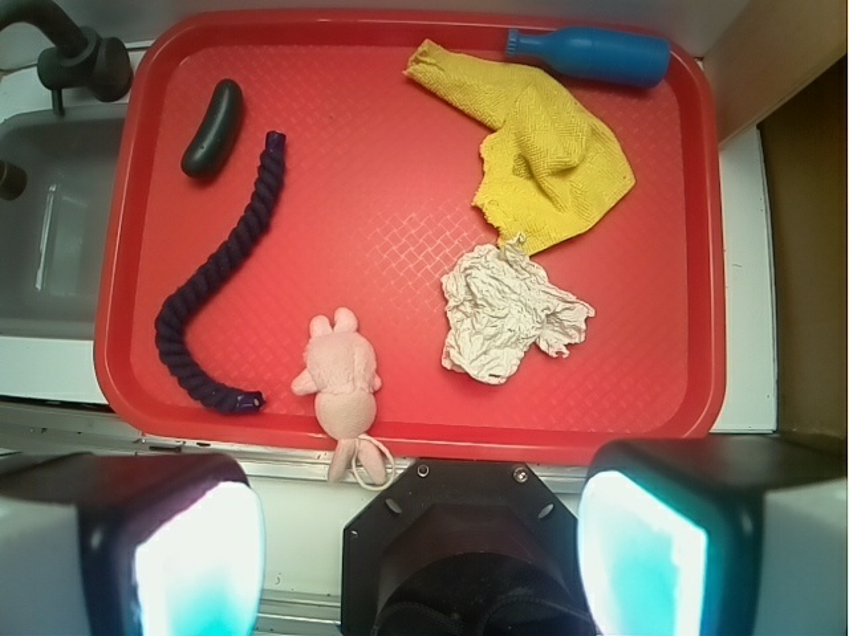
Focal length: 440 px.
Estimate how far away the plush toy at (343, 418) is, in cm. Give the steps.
Physical size ≈ 11.2 cm
Edges: (321, 316), (358, 481)
Apparent size = √((358 − 321)² + (481 − 316)²) = 169 px
Distance = focal length × physical size ÷ apparent size = 440 × 11.2 ÷ 169 = 29.2 cm
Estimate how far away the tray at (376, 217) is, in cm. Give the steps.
Physical size ≈ 43.6 cm
Edges: (111, 218), (722, 250)
Apparent size = √((722 − 111)² + (250 − 218)²) = 612 px
Distance = focal length × physical size ÷ apparent size = 440 × 43.6 ÷ 612 = 31.3 cm
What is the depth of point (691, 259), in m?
0.304
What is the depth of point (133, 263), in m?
0.310
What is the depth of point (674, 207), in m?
0.309
